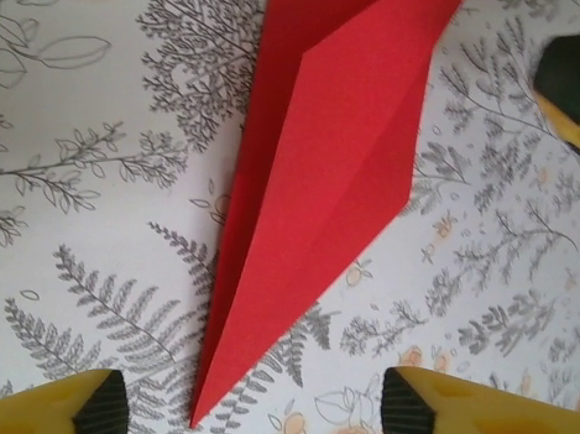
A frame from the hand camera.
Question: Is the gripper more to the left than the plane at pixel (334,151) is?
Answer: Yes

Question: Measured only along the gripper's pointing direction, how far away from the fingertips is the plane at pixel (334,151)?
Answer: 3.7in

